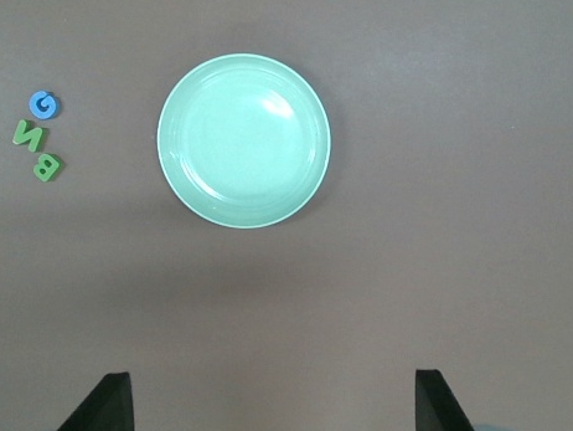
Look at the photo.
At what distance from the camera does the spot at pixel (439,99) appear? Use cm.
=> 54.9 centimetres
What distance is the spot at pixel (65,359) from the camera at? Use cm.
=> 64.1 centimetres
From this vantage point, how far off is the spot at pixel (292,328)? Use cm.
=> 61.2 centimetres
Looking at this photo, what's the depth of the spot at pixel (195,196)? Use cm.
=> 57.3 centimetres
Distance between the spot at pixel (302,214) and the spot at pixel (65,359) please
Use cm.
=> 36.7 centimetres
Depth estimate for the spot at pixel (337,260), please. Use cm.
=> 59.2 centimetres
